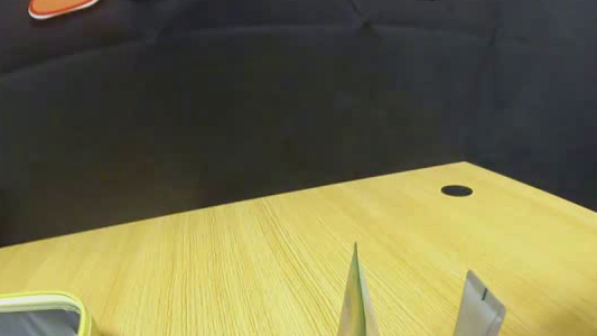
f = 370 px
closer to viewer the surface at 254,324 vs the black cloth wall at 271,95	the surface at 254,324
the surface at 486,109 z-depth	211mm
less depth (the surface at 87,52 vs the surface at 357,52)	the surface at 87,52
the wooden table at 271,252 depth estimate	138mm
